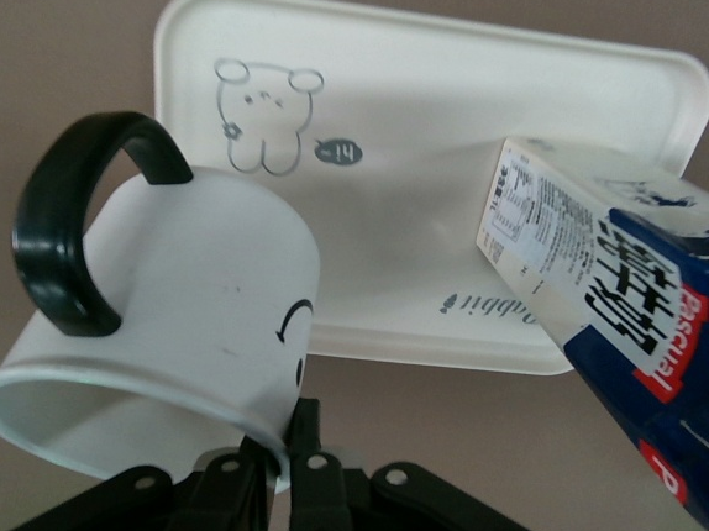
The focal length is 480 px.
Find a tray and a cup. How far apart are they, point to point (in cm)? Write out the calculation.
Tray: at (372, 116), depth ≈ 27.2 cm
Cup: at (158, 355), depth ≈ 11.2 cm
Difference in the image plane ≈ 12.1 cm
Depth difference = 27.2 - 11.2 = 16.0 cm
Distance = √(difference in the image plane² + depth difference²) = √(12.1² + 16.0²) = 20.1 cm
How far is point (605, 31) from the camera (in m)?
0.255
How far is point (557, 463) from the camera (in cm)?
39.9
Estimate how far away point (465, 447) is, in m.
0.390
